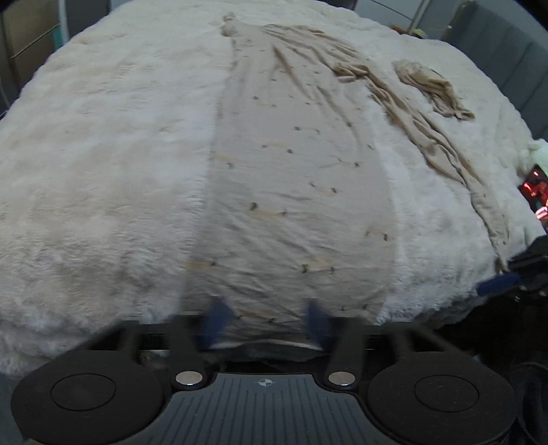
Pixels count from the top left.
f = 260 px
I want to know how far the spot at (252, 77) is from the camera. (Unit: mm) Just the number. 304
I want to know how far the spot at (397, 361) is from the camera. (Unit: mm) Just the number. 64
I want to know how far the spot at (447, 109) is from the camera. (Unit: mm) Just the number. 495
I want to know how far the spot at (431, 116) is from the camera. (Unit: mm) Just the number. 402
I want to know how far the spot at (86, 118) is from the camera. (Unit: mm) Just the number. 213
